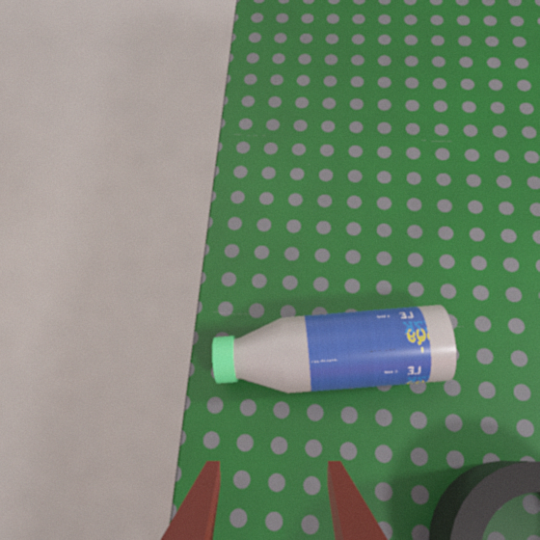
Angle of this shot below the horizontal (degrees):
70 degrees
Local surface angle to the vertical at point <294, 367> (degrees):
59 degrees
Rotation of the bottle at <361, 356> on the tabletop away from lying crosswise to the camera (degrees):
4 degrees
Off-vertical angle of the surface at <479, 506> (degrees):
90 degrees
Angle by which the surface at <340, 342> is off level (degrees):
0 degrees
